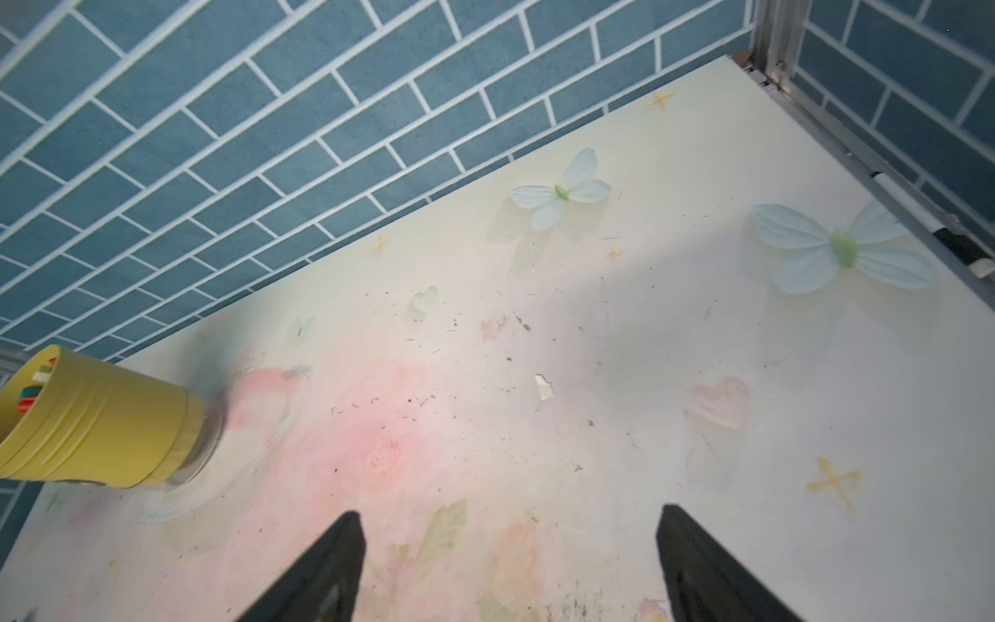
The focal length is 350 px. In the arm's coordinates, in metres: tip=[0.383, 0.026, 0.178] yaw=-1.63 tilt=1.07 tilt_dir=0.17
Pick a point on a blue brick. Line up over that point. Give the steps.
Blue brick: at (423, 35)
Where the gripper would land: (604, 543)
Error right in the image ≈ -0.094 m
Error up in the image ≈ 0.400 m
Image right, in the arm's axes = (cos(yaw), sin(yaw)) = (cos(-1.63), sin(-1.63)) = (-0.059, -0.998)
Image up, in the arm's axes = (-sin(yaw), cos(yaw)) = (0.998, -0.059)
Move = error right * image right + error up * image up = -0.094 * (-0.059, -0.998) + 0.400 * (0.998, -0.059) = (0.405, 0.070) m
New position = tip + move = (0.383, 0.026) + (0.405, 0.070) = (0.788, 0.096) m
Distance to move = sqrt(0.405^2 + 0.070^2) = 0.411 m
Lined up before the move (within 0.02 m)? 0.411 >= 0.02, so no
